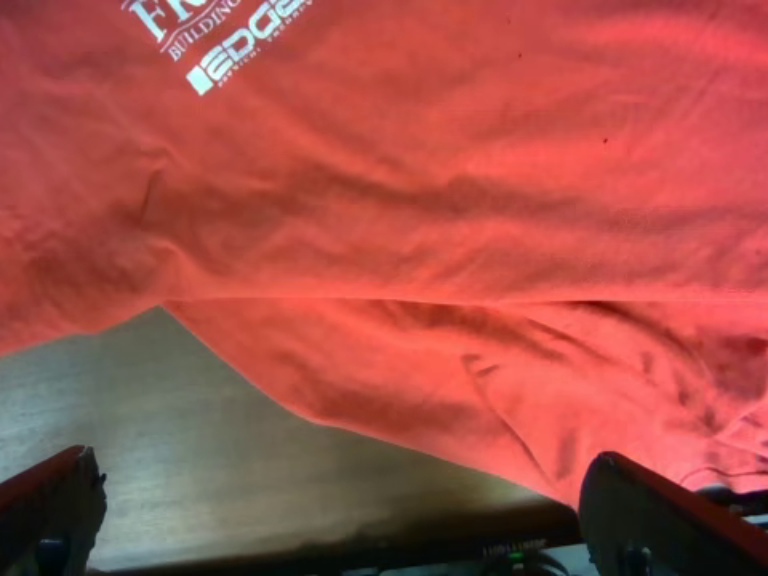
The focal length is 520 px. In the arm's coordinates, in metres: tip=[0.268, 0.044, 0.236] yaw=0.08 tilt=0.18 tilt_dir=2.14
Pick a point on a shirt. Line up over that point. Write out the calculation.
Shirt: pixel (442, 208)
Where the gripper would land: (376, 240)
Gap right in the picture ≈ 0.040 m
Gap up in the picture ≈ 0.021 m
Picture right, in the arm's axes = (cos(yaw), sin(yaw)) = (cos(0.08), sin(0.08)) = (0.997, 0.080)
Picture up, in the arm's axes = (-sin(yaw), cos(yaw)) = (-0.080, 0.997)
Move = gap right × picture right + gap up × picture up = 0.040 × (0.997, 0.080) + 0.021 × (-0.080, 0.997) = (0.038, 0.024) m
New position = tip + move = (0.268, 0.044) + (0.038, 0.024) = (0.306, 0.068) m
Distance to move = √(0.038² + 0.024²) = 0.045 m
Lined up already (within 0.02 m)? 0.045 ≥ 0.02, so no
